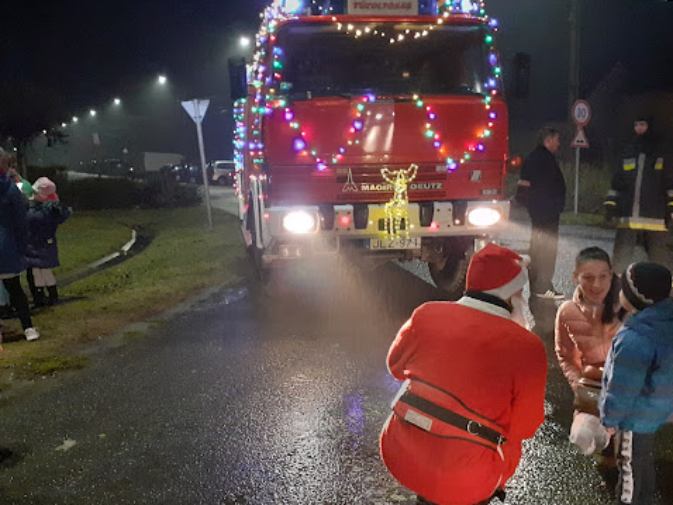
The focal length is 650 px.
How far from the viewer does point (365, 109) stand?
6.26 m

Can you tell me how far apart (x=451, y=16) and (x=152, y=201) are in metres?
19.8

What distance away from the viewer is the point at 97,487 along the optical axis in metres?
3.54

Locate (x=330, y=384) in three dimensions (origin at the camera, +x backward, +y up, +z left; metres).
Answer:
(-4.99, -1.01, 0.05)

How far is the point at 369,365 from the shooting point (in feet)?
17.7

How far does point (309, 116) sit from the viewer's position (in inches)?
243

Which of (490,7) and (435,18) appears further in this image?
(490,7)

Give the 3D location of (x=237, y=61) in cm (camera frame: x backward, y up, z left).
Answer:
(-734, 219, 114)

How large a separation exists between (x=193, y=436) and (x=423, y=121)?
12.4 ft

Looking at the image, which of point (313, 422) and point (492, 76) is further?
point (492, 76)

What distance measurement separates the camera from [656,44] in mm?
26983

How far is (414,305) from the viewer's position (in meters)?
7.27

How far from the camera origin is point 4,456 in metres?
3.91

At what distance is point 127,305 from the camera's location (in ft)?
25.8

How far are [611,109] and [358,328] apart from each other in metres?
25.1

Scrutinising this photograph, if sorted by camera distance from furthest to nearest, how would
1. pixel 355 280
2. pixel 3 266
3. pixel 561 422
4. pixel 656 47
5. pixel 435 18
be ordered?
pixel 656 47, pixel 355 280, pixel 435 18, pixel 3 266, pixel 561 422

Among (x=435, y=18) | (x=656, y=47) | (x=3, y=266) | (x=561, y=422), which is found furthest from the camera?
(x=656, y=47)

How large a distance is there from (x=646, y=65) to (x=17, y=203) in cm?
2760

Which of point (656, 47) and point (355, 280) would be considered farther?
point (656, 47)

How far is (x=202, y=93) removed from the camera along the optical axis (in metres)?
58.3

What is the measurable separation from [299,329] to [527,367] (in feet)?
13.7

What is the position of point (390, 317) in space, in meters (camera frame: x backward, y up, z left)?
(-6.87, -0.68, -0.57)

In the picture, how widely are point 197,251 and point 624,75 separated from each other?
2249cm
